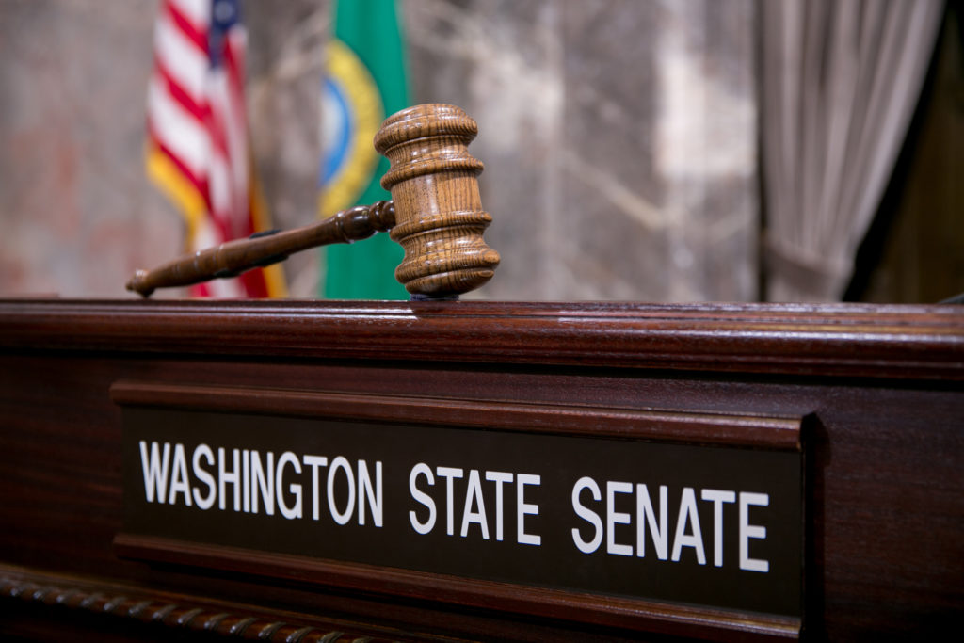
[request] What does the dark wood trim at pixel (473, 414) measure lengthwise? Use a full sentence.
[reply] The real-world length of the dark wood trim at pixel (473, 414) comes to approximately 14.1 in.
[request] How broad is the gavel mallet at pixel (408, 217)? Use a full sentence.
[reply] The breadth of the gavel mallet at pixel (408, 217) is about 3.8 in.
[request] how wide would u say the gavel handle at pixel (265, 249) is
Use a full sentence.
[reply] The span of the gavel handle at pixel (265, 249) from edge to edge is 0.8 in.
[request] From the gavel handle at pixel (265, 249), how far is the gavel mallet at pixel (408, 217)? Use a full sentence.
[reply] A straight line from the gavel handle at pixel (265, 249) to the gavel mallet at pixel (408, 217) would be 4.4 in long.
